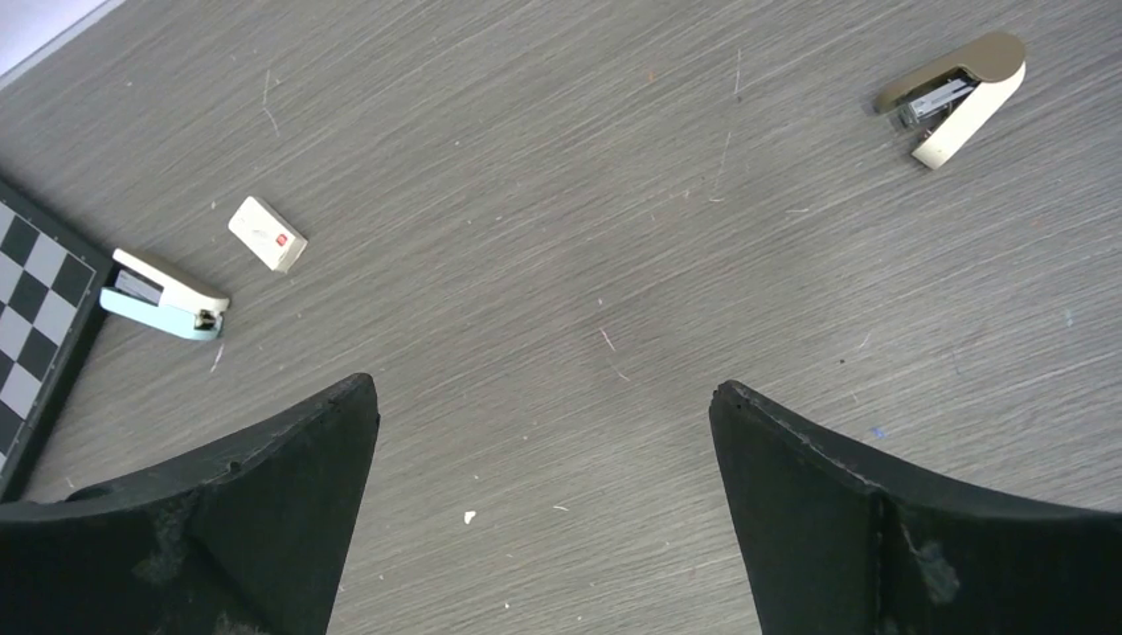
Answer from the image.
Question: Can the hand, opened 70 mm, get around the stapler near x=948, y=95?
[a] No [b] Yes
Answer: b

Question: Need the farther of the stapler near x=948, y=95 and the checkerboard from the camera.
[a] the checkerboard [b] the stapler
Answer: a

